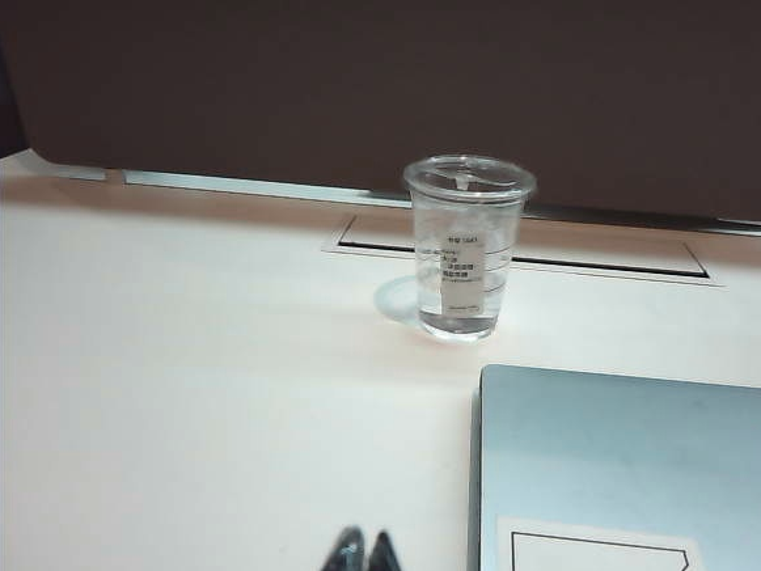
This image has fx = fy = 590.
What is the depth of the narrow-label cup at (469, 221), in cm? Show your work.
Real size ≈ 13.8 cm
Edge pixels: (469, 156), (469, 337)
Size in pixels = 337 - 156 = 181 px
Depth = focal length * real size / size in pixels = 590 * 13.8 / 181 = 45.0 cm
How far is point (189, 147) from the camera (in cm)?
71.0
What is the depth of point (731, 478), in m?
0.315
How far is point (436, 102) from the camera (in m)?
0.647
